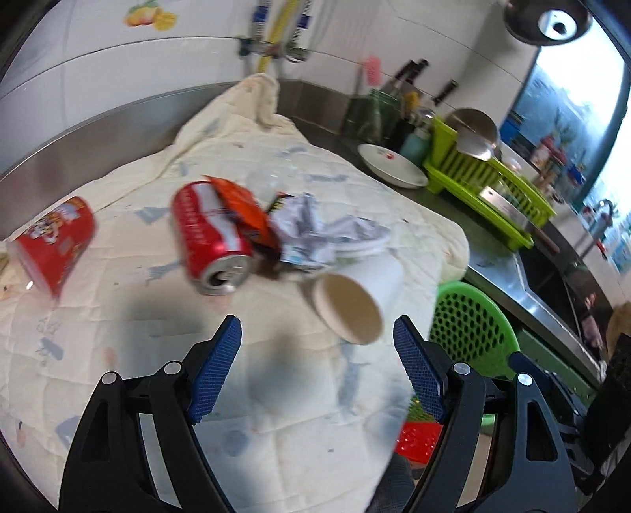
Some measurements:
Looking at this photo, what's the depth of point (422, 238)? Use m. No need to be exact. Number only. 0.38
Looking at this photo, what's the depth of the green dish rack located at (492, 181)? Use m. No need to be exact. Number only. 0.46
Looking at this photo, what's the depth of the white paper cup located at (354, 296)? Use m. No need to be exact. Number only. 0.20
Looking at this photo, what's the depth of the cream cloth located at (118, 316)? Use m. No need to be exact. Number only. 0.17
Looking at this photo, what's the depth of the white plate located at (390, 166)? Use m. No need to be exact. Number only. 0.57
Looking at this photo, what's the depth of the orange wrapper located at (245, 212)? Use m. No need to be exact. Number only. 0.21
What is the depth value of the red can located at (209, 240)? Use m. No need to be exact. Number only. 0.18
Point (412, 283) vs point (178, 263), which is nearer the lens? point (178, 263)
